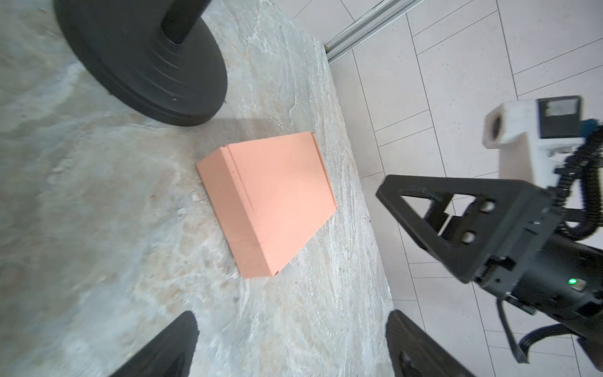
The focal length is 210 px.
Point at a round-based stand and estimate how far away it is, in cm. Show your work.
Position in the image: (145, 45)
Opposite edges: (83, 62), (224, 62)
Apparent size = 224 − 83 = 141 px
Physical size ≈ 10.7 cm
Depth = focal length × physical size ÷ apparent size = 210 × 10.7 ÷ 141 = 15.9 cm
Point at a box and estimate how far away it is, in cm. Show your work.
Position in the image: (264, 178)
Opposite edges: (251, 140), (296, 254)
Apparent size = √((296 − 251)² + (254 − 140)²) = 123 px
Physical size ≈ 10.4 cm
Depth = focal length × physical size ÷ apparent size = 210 × 10.4 ÷ 123 = 17.8 cm
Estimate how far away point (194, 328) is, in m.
0.09
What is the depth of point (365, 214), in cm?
49.7
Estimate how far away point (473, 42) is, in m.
0.41
